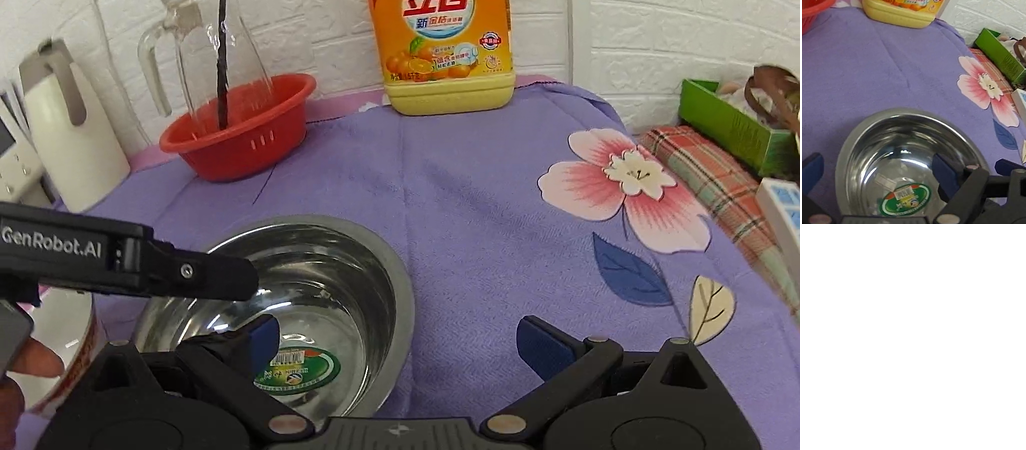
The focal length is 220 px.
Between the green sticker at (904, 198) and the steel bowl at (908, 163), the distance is 0.04 meters.
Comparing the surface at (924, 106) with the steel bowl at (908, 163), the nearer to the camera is the steel bowl at (908, 163).
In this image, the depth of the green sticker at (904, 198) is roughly 0.19 meters.
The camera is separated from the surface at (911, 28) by 0.41 meters.
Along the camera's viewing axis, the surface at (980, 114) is 0.32 meters out.
